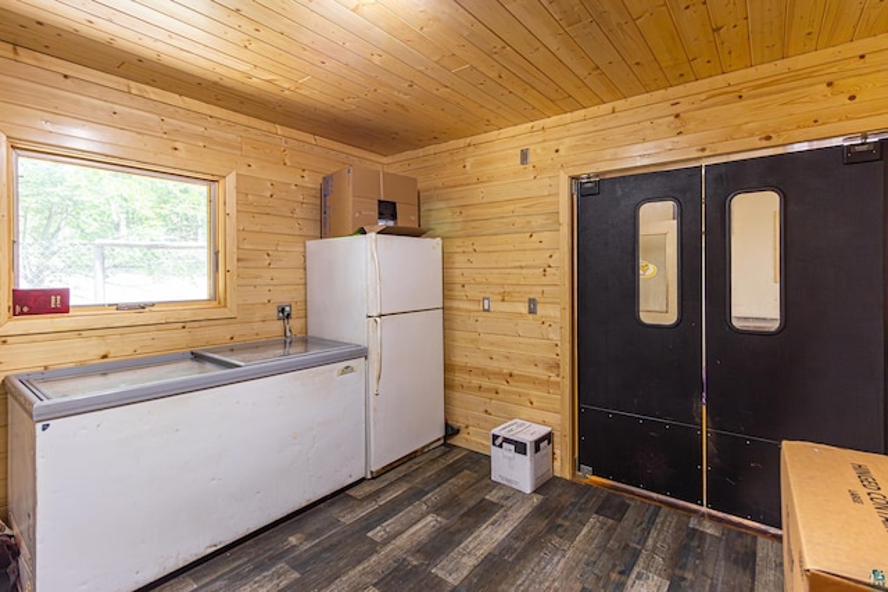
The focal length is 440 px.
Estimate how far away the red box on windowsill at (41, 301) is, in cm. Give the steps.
Edge pixels: (12, 302), (69, 301)
Actual span: about 29.3 cm
Span in the image = sqrt((69 - 12)^2 + (302 - 301)^2) = 57 px
Distance from the camera = focal length * actual span / span in the image = 440 * 29.3 / 57 = 226.2 cm
